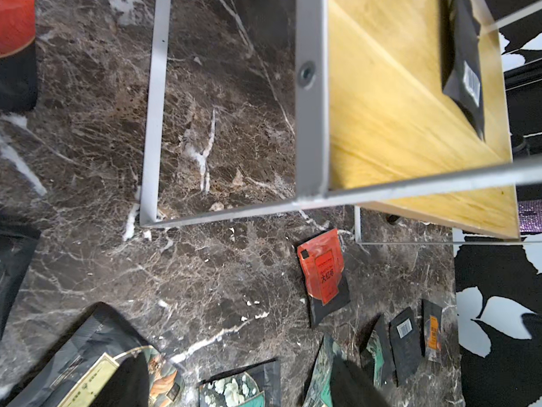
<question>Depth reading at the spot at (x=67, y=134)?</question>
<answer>17.7 cm.</answer>
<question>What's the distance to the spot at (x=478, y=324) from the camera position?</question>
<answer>69.8 cm.</answer>
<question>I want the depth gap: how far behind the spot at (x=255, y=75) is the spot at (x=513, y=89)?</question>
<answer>42.5 cm.</answer>
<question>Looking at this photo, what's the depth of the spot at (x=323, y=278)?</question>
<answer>32.8 cm.</answer>
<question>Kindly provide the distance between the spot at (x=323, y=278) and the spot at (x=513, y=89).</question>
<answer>71.9 cm.</answer>
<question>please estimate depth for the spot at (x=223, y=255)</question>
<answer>25.0 cm.</answer>
